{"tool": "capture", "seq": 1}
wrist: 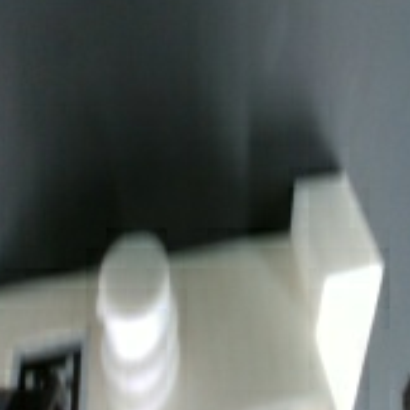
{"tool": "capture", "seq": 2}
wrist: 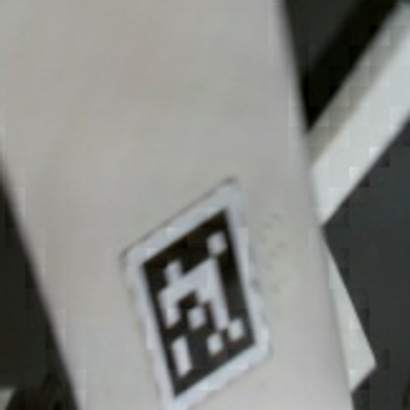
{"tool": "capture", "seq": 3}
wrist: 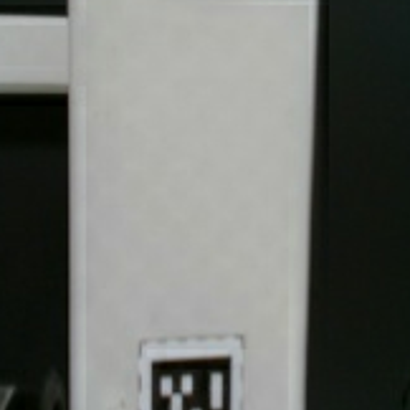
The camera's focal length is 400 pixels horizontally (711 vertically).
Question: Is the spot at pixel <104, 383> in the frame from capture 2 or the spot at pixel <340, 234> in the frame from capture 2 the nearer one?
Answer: the spot at pixel <104, 383> in the frame from capture 2

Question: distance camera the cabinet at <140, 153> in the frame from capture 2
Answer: 3.2 inches

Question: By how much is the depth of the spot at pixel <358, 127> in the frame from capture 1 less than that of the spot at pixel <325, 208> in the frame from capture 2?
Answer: 3.2 inches

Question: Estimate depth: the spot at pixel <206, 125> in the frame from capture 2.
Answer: 3.2 inches

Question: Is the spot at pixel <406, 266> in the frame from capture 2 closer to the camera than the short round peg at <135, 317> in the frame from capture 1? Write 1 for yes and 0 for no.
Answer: 0

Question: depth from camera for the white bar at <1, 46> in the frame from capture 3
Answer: 8.3 inches

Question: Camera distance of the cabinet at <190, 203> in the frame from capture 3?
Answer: 3.6 inches

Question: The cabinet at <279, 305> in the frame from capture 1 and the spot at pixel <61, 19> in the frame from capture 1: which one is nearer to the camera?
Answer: the spot at pixel <61, 19> in the frame from capture 1

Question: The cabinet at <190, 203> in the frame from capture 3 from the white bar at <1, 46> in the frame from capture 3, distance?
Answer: 6.5 inches

